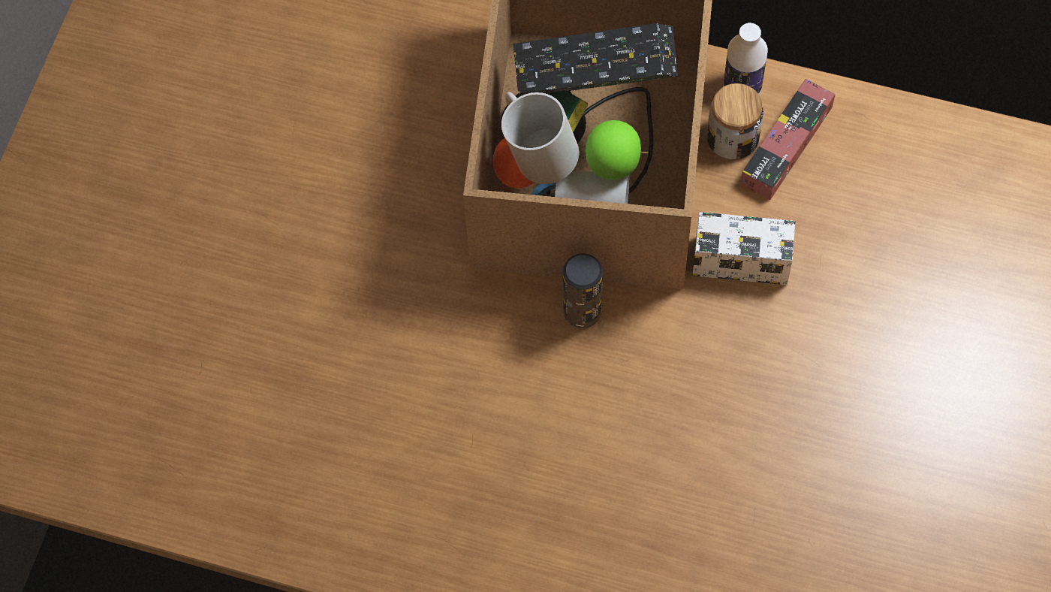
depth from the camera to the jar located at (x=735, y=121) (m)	2.94
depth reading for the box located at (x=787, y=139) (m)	2.99
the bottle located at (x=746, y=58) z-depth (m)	2.96
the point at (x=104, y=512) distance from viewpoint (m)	2.81
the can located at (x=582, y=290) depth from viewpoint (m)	2.80
